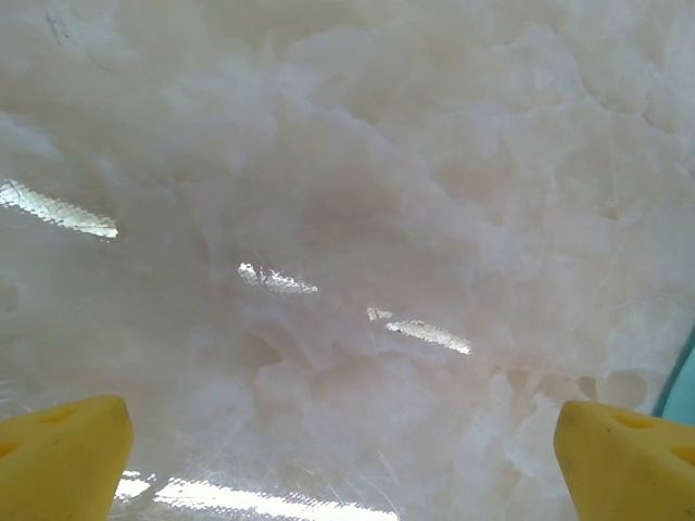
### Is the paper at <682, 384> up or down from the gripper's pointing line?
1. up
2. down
2

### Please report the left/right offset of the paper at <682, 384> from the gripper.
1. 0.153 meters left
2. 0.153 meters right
2

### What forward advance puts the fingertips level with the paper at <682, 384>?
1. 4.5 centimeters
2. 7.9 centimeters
2

